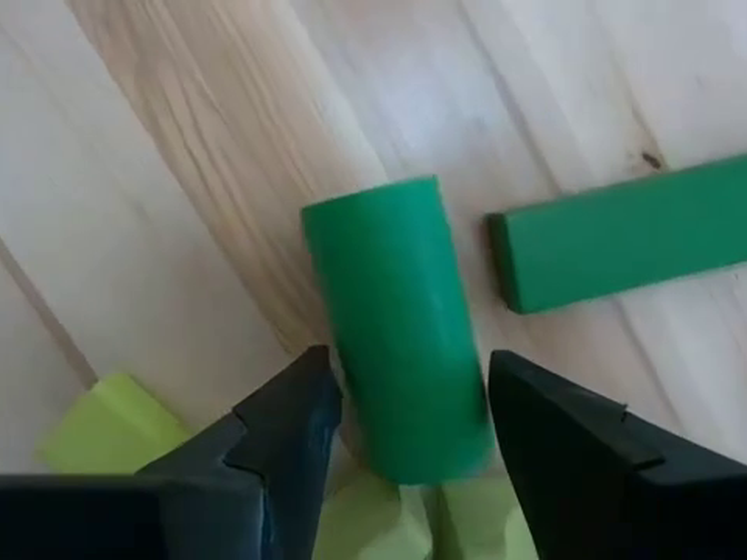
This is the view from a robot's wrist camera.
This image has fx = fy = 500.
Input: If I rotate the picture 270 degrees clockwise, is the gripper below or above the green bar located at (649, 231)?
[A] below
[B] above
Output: A
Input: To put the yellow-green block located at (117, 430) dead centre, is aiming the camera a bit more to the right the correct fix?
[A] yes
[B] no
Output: B
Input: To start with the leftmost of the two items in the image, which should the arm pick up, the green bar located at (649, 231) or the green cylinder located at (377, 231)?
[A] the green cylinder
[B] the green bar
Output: A
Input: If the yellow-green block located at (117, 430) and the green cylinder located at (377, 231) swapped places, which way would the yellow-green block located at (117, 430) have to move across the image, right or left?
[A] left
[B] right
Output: B
